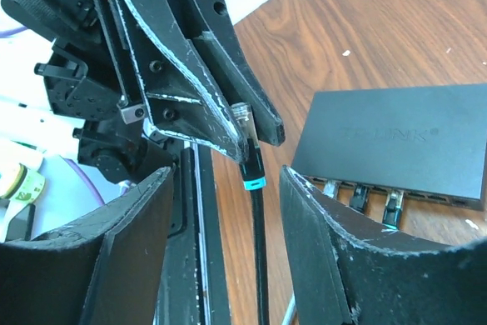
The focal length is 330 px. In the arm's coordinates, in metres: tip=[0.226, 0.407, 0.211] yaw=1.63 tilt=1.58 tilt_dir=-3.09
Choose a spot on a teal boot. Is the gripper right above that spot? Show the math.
Teal boot: pixel (253, 180)
Where the gripper would land: (250, 193)
Gap right in the image ~ 0.004 m
Gap up in the image ~ 0.005 m
Image right, in the arm's axes = (cos(yaw), sin(yaw)) = (cos(1.63), sin(1.63)) = (-0.059, 0.998)
Image up, in the arm's axes = (-sin(yaw), cos(yaw)) = (-0.998, -0.059)
Move = gap right * image right + gap up * image up = 0.004 * (-0.059, 0.998) + 0.005 * (-0.998, -0.059) = (-0.005, 0.004) m
New position = tip + move = (0.226, 0.407) + (-0.005, 0.004) = (0.221, 0.411) m
Length of the move = sqrt((-0.005)**2 + 0.004**2) = 0.006 m
Lined up (within 0.02 m)? 0.006 < 0.02, so yes
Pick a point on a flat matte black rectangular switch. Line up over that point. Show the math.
Flat matte black rectangular switch: pixel (404, 133)
Where the gripper would land: (250, 193)
Gap right in the image ~ 0.073 m
Gap up in the image ~ 0.100 m
Image right, in the arm's axes = (cos(yaw), sin(yaw)) = (cos(1.63), sin(1.63)) = (-0.059, 0.998)
Image up, in the arm's axes = (-sin(yaw), cos(yaw)) = (-0.998, -0.059)
Move = gap right * image right + gap up * image up = 0.073 * (-0.059, 0.998) + 0.100 * (-0.998, -0.059) = (-0.104, 0.067) m
New position = tip + move = (0.226, 0.407) + (-0.104, 0.067) = (0.122, 0.474) m
Length of the move = sqrt((-0.104)**2 + 0.067**2) = 0.124 m
Lined up already (within 0.02 m)? 0.124 >= 0.02, so no
